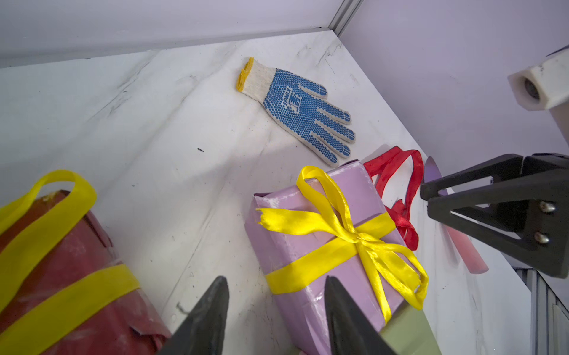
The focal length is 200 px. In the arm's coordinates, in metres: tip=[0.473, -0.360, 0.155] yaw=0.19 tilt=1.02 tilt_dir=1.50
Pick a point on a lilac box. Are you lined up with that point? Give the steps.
Lilac box: pixel (286, 244)
Spot straight below the gripper: (229, 290)
Offset right in the image ≈ 0.027 m
Offset up in the image ≈ 0.029 m
Image right, in the arm's axes = (cos(yaw), sin(yaw)) = (cos(0.19), sin(0.19)) = (0.982, 0.189)
Image up, in the arm's axes = (-sin(yaw), cos(yaw)) = (-0.189, 0.982)
Move = offset right · image right + offset up · image up = 0.027 · (0.982, 0.189) + 0.029 · (-0.189, 0.982) = (0.021, 0.034) m
Goal = tip + move = (0.473, -0.360) + (0.021, 0.034) = (0.494, -0.326) m
Length of the move = √(0.021² + 0.034²) = 0.040 m
Lined up (within 0.02 m)? 0.040 ≥ 0.02, so no
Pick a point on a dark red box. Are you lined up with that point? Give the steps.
Dark red box: pixel (70, 251)
Spot straight below the gripper: (229, 290)
Offset right in the image ≈ -0.103 m
Offset up in the image ≈ 0.016 m
Image right, in the arm's axes = (cos(yaw), sin(yaw)) = (cos(0.19), sin(0.19)) = (0.982, 0.189)
Image up, in the arm's axes = (-sin(yaw), cos(yaw)) = (-0.189, 0.982)
Move = offset right · image right + offset up · image up = -0.103 · (0.982, 0.189) + 0.016 · (-0.189, 0.982) = (-0.104, -0.004) m
Goal = tip + move = (0.473, -0.360) + (-0.104, -0.004) = (0.369, -0.364) m
Length of the move = √((-0.104)² + (-0.004)²) = 0.104 m
Lined up (within 0.02 m)? 0.104 ≥ 0.02, so no
